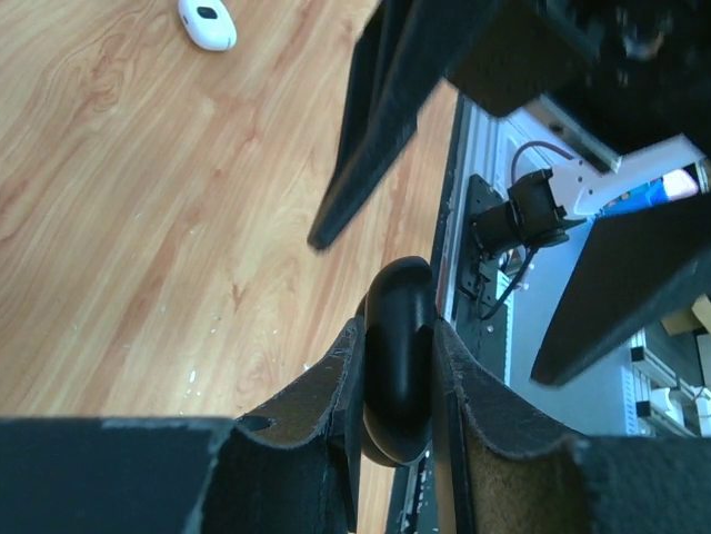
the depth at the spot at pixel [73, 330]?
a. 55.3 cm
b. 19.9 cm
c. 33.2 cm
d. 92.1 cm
c
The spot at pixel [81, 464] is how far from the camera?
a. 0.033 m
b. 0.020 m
a
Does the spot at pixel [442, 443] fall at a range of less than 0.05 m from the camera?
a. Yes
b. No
b
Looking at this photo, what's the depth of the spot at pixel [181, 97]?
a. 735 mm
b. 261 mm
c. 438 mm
c
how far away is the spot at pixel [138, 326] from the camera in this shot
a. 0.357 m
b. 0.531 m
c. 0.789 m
a
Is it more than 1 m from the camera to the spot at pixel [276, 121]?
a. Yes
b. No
b
